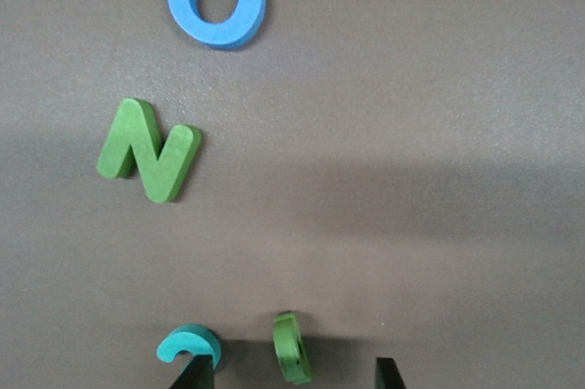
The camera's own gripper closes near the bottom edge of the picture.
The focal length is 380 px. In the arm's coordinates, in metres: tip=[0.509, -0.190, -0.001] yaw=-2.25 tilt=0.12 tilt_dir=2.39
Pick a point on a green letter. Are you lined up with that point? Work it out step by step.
Green letter: at (292, 347)
Spot straight below the gripper: (293, 383)
Offset right in the image ≈ 0.002 m
Offset up in the image ≈ 0.026 m
Image right, in the arm's axes = (cos(yaw), sin(yaw)) = (cos(-2.25), sin(-2.25)) = (-0.628, -0.778)
Image up, in the arm's axes = (-sin(yaw), cos(yaw)) = (0.778, -0.628)
Move = offset right * image right + offset up * image up = 0.002 * (-0.628, -0.778) + 0.026 * (0.778, -0.628) = (0.019, -0.018) m
Target = tip + move = (0.509, -0.190) + (0.019, -0.018) = (0.528, -0.208) m
Distance to move = sqrt(0.019^2 + (-0.018)^2) = 0.026 m
Lined up (within 0.02 m)? 0.026 >= 0.02, so no
